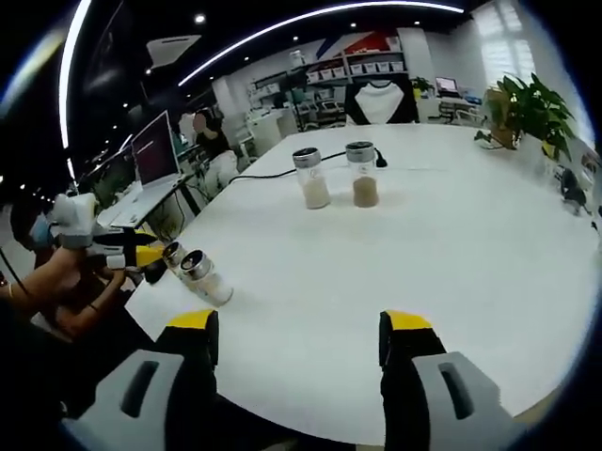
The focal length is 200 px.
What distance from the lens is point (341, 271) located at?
0.919 ft

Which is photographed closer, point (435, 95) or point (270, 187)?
point (270, 187)

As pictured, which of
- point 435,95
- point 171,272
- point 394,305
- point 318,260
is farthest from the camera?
point 435,95

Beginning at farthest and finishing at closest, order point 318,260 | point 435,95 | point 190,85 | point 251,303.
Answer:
1. point 190,85
2. point 435,95
3. point 318,260
4. point 251,303

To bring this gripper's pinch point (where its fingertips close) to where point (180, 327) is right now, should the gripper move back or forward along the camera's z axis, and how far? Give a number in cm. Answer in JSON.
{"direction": "back", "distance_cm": 4.9}

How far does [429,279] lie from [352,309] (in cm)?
11.5

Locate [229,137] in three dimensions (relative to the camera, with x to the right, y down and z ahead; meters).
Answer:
(-0.929, -1.194, 2.394)

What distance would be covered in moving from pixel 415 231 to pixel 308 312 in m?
0.218

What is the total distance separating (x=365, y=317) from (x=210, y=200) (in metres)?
2.111

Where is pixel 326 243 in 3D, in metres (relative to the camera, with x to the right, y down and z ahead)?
(0.048, 0.031, 0.333)

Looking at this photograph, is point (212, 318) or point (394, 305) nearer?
point (212, 318)

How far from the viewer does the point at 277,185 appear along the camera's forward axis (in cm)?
57.5

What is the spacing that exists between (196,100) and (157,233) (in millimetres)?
5330

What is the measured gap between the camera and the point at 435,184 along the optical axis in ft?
1.235

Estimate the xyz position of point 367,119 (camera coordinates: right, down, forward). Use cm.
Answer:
(41.1, -63.0, 101.0)

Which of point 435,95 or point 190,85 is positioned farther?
point 190,85

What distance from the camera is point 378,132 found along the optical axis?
777mm

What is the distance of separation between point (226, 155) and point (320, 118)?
3.032m

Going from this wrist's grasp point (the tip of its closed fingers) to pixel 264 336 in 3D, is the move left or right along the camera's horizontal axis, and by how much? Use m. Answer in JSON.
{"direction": "left", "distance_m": 0.055}

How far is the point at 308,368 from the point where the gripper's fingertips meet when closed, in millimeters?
119

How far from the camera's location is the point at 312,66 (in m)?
3.687

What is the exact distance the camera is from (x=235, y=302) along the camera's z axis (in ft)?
0.930

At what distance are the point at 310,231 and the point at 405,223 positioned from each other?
0.177m

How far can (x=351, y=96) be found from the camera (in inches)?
40.26

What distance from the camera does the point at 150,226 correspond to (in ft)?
5.224

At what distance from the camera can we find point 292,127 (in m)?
3.748

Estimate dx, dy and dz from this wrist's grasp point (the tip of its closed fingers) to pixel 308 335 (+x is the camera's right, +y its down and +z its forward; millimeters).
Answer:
(1, 80, 87)
